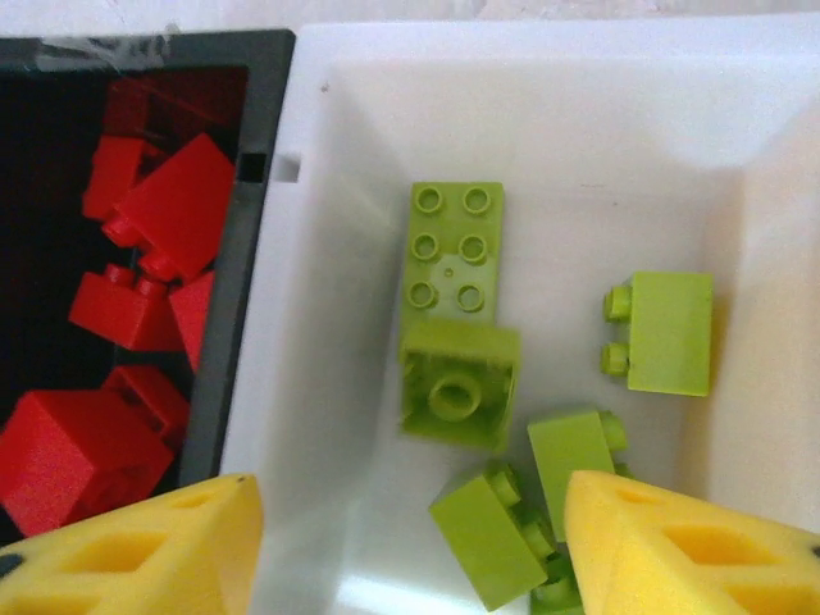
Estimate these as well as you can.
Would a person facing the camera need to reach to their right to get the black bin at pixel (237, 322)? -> yes
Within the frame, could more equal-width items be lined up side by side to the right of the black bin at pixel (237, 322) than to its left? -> yes
